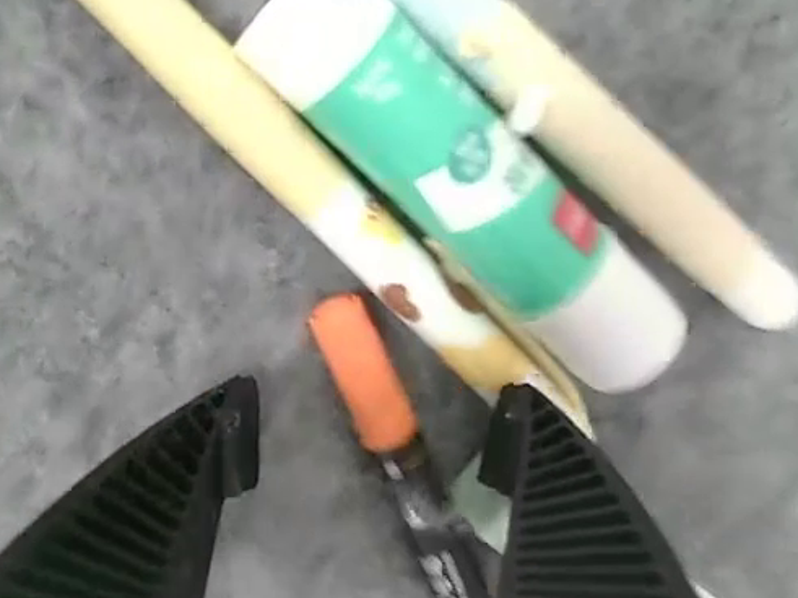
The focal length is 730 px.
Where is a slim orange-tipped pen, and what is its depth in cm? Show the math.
Pixel: (363, 371)
Opposite edges: (329, 298), (397, 449)
Apparent size = sqrt((397 - 329)**2 + (449 - 298)**2) = 166 px
Physical size ~ 2.9 cm
Distance from the camera = focal length * physical size / apparent size = 730 * 2.9 / 166 = 12.8 cm
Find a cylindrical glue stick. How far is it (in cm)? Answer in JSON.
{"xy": [454, 168], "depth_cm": 10.6}
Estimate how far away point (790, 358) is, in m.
0.150
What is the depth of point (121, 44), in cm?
11.1
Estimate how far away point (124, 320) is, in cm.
12.0
